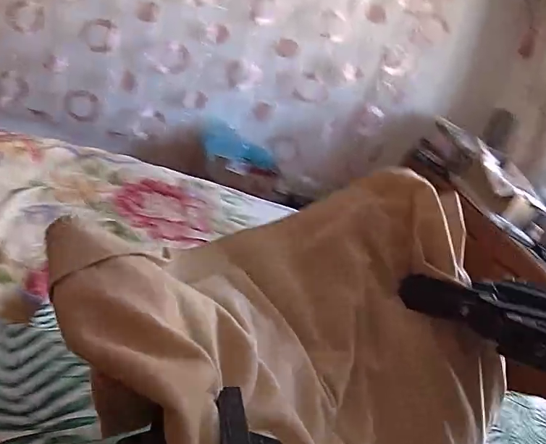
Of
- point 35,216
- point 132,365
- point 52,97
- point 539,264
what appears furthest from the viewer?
point 52,97

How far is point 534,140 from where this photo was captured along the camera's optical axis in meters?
1.89

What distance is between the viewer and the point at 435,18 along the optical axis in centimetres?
188.3

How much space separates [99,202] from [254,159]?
3.205ft

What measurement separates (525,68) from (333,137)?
1117 mm

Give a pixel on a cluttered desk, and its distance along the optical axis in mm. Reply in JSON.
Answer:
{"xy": [500, 183], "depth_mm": 1668}

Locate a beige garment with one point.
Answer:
[284,313]

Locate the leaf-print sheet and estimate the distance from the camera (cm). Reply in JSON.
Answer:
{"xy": [9, 386], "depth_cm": 19.9}

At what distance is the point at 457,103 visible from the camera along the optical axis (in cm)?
212.4

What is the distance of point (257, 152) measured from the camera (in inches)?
74.88

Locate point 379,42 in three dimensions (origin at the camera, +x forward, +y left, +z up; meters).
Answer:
(1.870, -0.493, 0.811)

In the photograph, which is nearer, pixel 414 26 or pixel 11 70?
pixel 11 70

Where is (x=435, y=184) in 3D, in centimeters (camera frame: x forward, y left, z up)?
(196.2, -74.6, 18.9)

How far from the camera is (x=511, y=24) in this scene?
198.2 centimetres

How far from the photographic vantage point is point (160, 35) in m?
1.65

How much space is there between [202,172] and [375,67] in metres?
0.92

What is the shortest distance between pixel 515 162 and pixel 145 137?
5.585 feet

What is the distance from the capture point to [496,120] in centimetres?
213.9

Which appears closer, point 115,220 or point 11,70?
point 115,220

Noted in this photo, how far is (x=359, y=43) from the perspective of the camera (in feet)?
6.10
